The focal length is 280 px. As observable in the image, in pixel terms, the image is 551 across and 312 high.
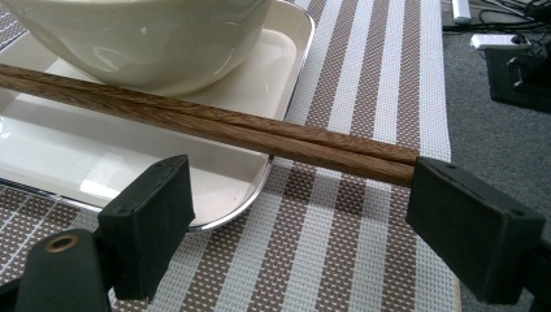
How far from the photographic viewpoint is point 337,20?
0.193m

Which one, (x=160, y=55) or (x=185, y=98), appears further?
(x=185, y=98)

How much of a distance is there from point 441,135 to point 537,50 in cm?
156.2

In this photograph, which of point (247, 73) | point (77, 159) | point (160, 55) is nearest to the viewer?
point (160, 55)

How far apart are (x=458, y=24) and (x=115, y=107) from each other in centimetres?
165.0

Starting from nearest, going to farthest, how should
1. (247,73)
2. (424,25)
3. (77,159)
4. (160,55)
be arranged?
(160,55)
(77,159)
(247,73)
(424,25)

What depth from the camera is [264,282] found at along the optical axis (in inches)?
4.02

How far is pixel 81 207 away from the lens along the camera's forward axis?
3.83 inches

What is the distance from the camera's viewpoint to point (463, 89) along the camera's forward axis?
3.575 feet

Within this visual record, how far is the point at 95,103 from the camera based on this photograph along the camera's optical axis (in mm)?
118

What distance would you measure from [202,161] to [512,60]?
1511 millimetres

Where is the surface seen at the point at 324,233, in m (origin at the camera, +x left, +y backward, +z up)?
(-0.020, -0.112, -0.030)

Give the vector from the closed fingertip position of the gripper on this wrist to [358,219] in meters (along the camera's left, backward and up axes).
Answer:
(-0.025, -0.003, -0.017)

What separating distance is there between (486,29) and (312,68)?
161.2 centimetres

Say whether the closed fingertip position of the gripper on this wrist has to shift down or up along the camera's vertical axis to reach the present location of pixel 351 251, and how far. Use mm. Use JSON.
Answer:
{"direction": "down", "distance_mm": 28}

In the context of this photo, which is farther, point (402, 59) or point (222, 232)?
point (402, 59)

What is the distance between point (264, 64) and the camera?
0.535ft

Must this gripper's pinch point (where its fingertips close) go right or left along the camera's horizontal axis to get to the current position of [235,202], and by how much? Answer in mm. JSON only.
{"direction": "left", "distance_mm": 25}

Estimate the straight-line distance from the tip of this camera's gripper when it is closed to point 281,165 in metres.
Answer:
0.018

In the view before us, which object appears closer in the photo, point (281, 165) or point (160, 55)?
point (160, 55)

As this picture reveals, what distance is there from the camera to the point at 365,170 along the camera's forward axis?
0.092 meters

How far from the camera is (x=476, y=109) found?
1033mm

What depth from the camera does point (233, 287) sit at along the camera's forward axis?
0.332 feet

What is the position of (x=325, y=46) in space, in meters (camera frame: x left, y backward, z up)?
(-0.032, -0.177, 0.070)

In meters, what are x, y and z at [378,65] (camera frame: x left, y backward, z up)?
(-0.062, -0.167, 0.054)

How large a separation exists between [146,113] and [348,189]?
91 mm

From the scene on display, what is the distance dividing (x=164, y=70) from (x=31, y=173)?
0.077 meters
